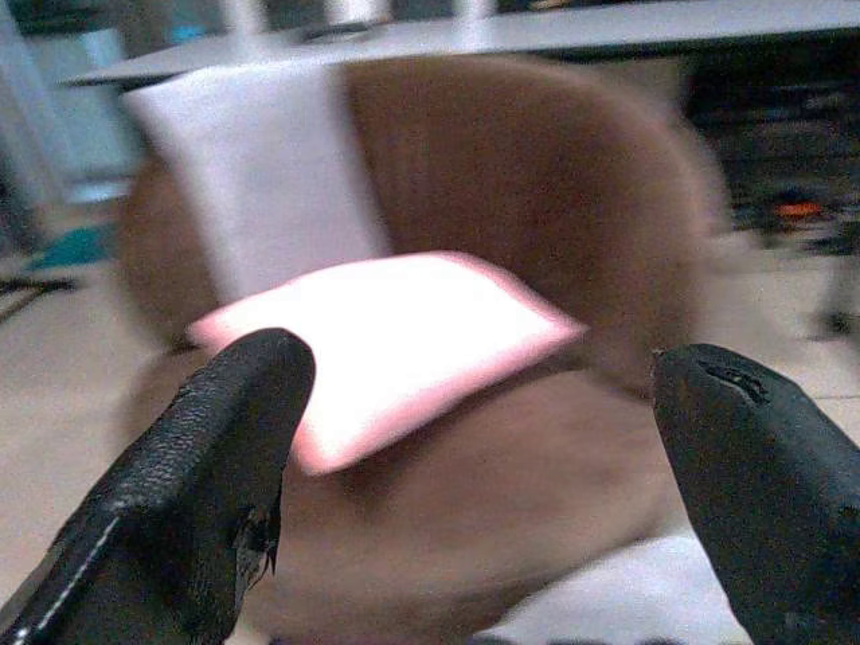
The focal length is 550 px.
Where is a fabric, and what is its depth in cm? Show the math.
Pixel: (270, 174)
Opposite edges: (186, 195), (356, 142)
Apparent size = √((356 − 186)² + (195 − 142)²) = 178 px
Real size ≈ 25.9 cm
Depth = focal length × real size ÷ apparent size = 550 × 25.9 ÷ 178 = 80.0 cm
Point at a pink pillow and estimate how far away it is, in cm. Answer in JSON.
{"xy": [407, 335], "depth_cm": 63.0}
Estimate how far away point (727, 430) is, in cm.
7.8
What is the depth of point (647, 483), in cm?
60.5
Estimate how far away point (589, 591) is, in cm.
51.9
